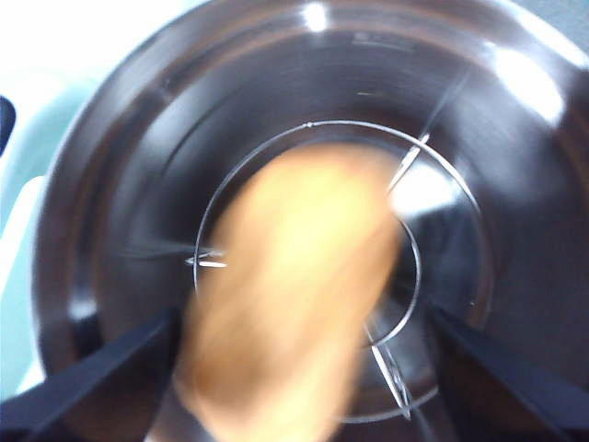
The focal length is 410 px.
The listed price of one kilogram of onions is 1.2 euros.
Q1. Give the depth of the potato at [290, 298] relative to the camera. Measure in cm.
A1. approximately 10.9 cm

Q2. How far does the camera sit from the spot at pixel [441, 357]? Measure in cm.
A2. approximately 10.8 cm

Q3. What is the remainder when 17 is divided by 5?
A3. The remainder is 2.

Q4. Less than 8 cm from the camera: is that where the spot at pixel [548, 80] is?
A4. nope

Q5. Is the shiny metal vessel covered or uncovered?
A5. The metal vessel is uncovered.

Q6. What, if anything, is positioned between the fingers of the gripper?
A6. A blurry, oblong, orange-brown object is between the gripper's fingers.

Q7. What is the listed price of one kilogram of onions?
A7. The listed price is 1.2 euros per kilogram.

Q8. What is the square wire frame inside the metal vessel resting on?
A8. The wire frame is circular, not square.

